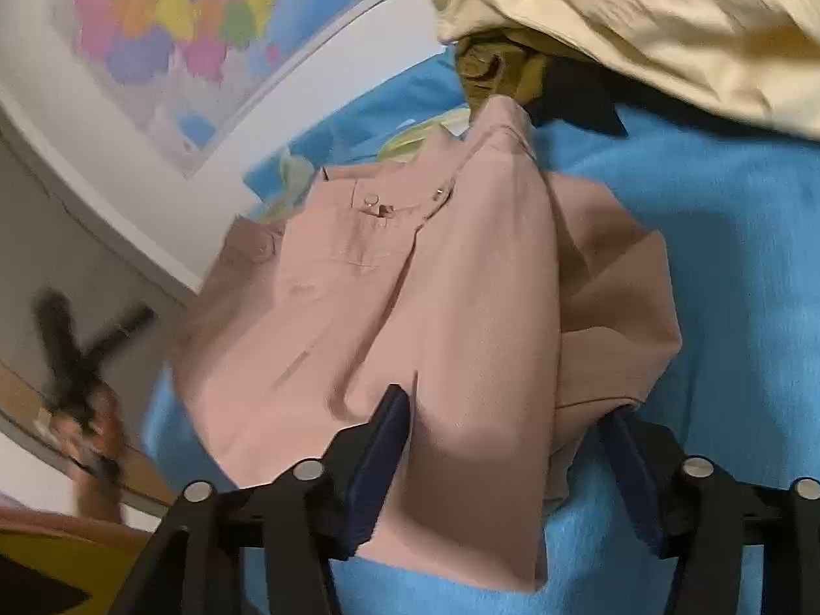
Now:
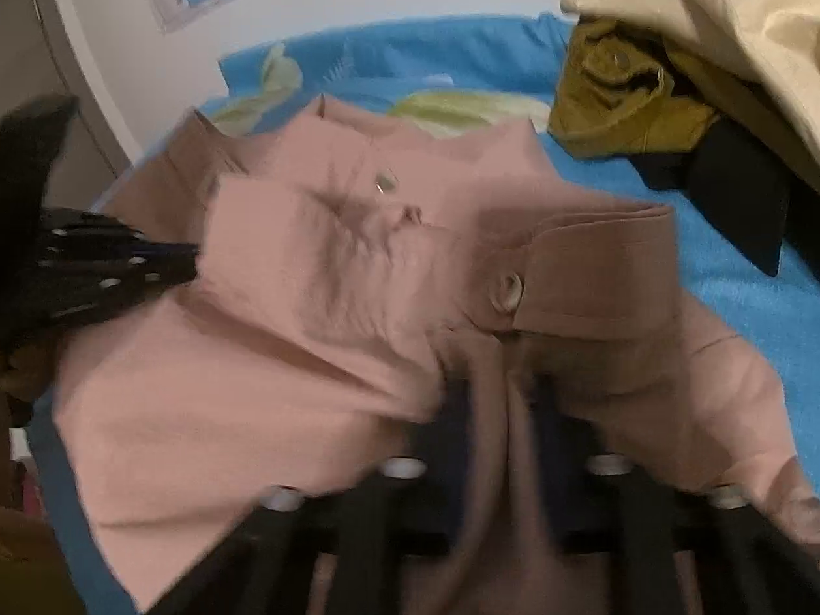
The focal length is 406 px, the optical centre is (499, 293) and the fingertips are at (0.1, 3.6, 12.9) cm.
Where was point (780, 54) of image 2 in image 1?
[533, 4]
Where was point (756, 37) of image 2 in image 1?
[516, 4]
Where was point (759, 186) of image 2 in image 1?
[584, 86]
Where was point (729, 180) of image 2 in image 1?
[568, 94]
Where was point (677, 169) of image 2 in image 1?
[543, 106]
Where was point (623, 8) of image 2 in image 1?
[465, 26]
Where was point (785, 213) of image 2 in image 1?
[605, 92]
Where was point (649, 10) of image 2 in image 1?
[474, 20]
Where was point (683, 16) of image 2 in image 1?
[491, 12]
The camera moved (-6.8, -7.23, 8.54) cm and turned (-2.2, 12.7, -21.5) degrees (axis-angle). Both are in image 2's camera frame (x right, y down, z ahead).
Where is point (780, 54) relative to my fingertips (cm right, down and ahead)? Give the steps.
Same point in image 1: (533, 4)
Lens distortion: too large to triangulate
Depth by eye: about 10.9 cm
Right of the camera: about 11.0 cm
Down from the camera: about -9.4 cm
From the fingertips = (right, down, depth) - fingertips = (11.0, -9.4, 10.9) - (0.1, 3.6, 12.9) = (10.9, -13.0, -2.0) cm
Between the fingers? no
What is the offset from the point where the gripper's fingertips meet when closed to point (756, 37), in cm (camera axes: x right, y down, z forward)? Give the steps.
Same point in image 1: (516, 4)
Lens distortion: too large to triangulate
Depth by eye: about 11.2 cm
Right of the camera: about 10.2 cm
Down from the camera: about -10.1 cm
From the fingertips = (right, down, depth) - fingertips = (10.2, -10.1, 11.2) - (0.1, 3.6, 12.9) = (10.1, -13.7, -1.7) cm
Between the fingers? no
